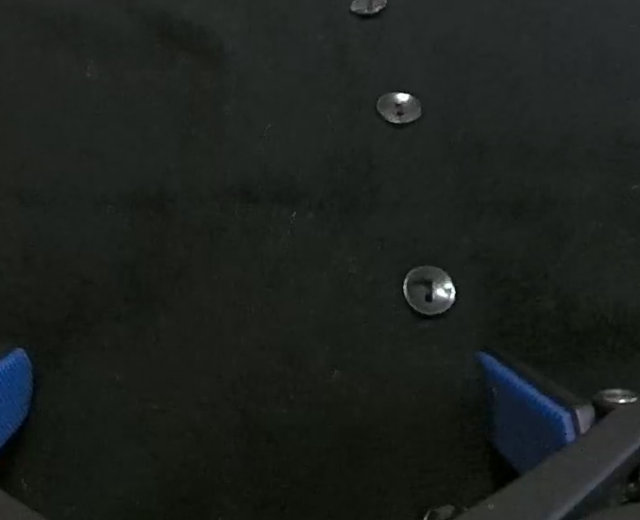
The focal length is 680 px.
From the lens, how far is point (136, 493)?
0.392 ft

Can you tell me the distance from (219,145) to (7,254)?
60 mm

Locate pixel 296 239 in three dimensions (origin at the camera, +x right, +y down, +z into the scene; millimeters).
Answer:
(-5, -5, 154)

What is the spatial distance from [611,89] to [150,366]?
6.43 inches

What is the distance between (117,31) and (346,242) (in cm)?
10.6

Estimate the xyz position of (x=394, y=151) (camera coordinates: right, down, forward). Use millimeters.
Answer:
(19, -28, 172)

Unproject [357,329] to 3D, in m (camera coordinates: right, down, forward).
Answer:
(0.008, 0.014, 0.141)

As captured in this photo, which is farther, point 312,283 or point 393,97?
point 393,97

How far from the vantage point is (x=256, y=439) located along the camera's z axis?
12.7 cm

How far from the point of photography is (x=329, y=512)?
0.12 m

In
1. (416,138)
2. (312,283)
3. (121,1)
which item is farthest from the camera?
(121,1)

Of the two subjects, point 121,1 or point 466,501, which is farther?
point 121,1

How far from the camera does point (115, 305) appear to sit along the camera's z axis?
0.14 m

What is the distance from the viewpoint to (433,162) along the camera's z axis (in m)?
0.17

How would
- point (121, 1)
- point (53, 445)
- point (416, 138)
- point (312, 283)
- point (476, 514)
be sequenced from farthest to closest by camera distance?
point (121, 1)
point (416, 138)
point (312, 283)
point (53, 445)
point (476, 514)

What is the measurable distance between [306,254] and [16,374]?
2.66 inches

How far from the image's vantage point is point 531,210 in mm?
164

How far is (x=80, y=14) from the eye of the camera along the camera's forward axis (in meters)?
0.20

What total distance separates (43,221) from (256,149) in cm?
5.6

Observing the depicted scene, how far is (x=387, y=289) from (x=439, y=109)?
6.3 centimetres

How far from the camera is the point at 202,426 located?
128 millimetres

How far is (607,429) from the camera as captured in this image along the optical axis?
0.09 meters
